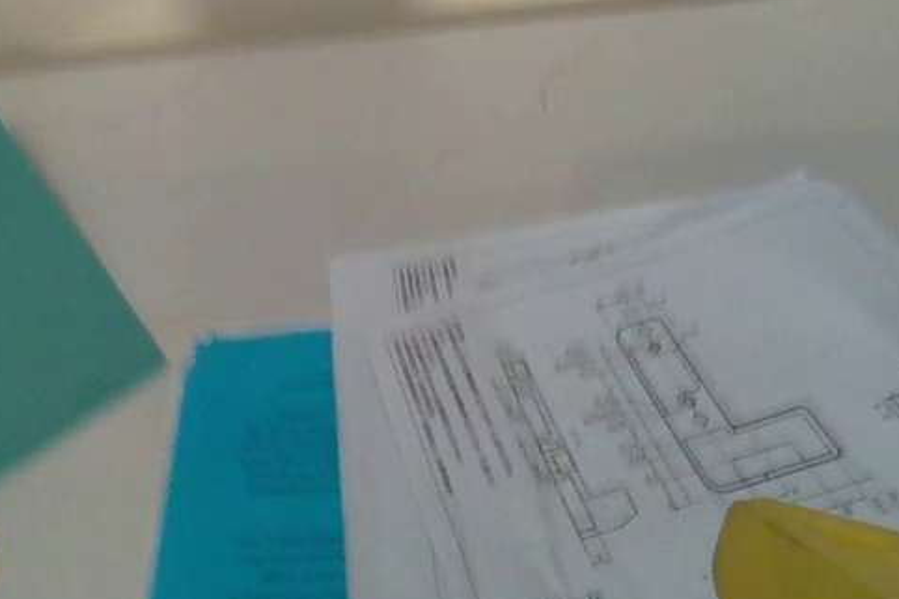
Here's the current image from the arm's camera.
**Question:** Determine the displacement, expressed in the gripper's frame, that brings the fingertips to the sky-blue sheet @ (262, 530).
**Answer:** Left by 0.031m, down by 0.129m, forward by 0.122m

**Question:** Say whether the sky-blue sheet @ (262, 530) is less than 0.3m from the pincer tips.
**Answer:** Yes

